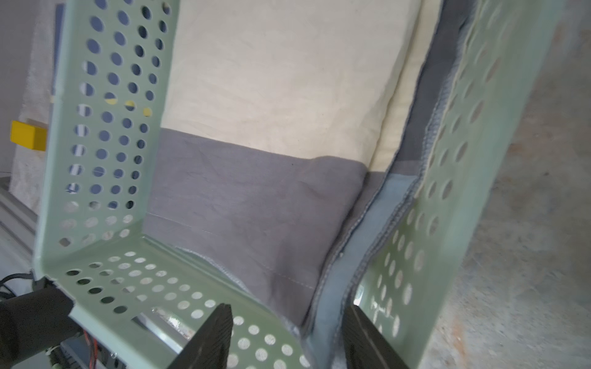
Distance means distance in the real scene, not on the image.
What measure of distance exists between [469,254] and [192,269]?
0.225 meters

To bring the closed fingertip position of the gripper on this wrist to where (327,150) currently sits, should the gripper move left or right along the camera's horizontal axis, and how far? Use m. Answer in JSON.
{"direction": "right", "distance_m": 0.026}

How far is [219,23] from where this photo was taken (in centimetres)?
18.0

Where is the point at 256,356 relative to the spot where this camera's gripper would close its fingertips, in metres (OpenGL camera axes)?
(-0.023, -0.056, -0.048)

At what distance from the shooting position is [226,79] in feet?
0.580

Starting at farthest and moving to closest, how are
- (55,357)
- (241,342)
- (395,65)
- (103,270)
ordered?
1. (55,357)
2. (103,270)
3. (241,342)
4. (395,65)

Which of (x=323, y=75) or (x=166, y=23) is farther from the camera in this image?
(x=166, y=23)

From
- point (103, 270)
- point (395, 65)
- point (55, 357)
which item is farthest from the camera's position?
point (55, 357)

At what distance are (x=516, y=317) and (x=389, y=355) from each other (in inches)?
5.41

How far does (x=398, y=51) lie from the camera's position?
12.8 centimetres

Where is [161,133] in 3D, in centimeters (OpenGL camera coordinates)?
(-13.2, 5.6, -21.6)

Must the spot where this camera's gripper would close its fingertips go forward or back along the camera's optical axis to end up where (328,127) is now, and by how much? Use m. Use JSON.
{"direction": "forward", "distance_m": 0.048}

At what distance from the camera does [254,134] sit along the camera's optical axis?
0.545ft

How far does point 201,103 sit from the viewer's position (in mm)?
191

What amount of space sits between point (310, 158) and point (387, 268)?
8.2cm

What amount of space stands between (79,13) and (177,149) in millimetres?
107

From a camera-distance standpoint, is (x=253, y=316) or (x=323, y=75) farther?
(x=253, y=316)

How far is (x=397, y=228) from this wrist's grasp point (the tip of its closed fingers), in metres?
0.079

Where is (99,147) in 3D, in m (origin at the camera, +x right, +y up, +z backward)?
(-0.166, 0.036, -0.181)

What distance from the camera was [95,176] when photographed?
0.185m

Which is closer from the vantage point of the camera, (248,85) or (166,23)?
(248,85)

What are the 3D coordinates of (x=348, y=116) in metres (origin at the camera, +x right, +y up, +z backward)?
(0.040, 0.046, -0.137)

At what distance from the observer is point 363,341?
7.1 centimetres

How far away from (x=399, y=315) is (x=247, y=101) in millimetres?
164

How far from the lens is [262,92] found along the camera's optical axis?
16.2 cm

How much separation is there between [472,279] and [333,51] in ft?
0.566

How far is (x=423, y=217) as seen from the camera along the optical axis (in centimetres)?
10.2
